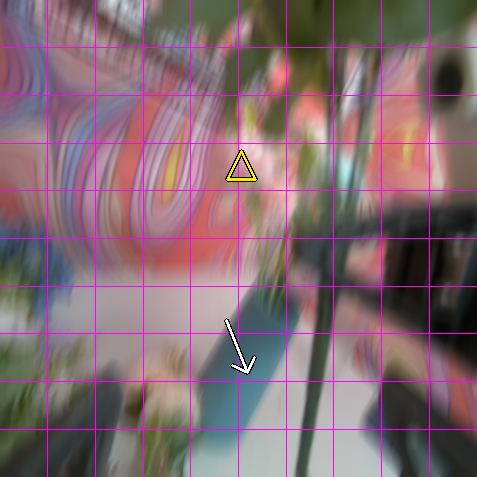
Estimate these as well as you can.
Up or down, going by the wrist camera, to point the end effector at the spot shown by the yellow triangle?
up
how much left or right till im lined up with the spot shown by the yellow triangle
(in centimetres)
left by 0.7 cm
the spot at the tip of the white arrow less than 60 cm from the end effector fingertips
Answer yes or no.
yes
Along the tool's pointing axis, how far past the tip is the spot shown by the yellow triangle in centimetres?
roughly 19.5 cm
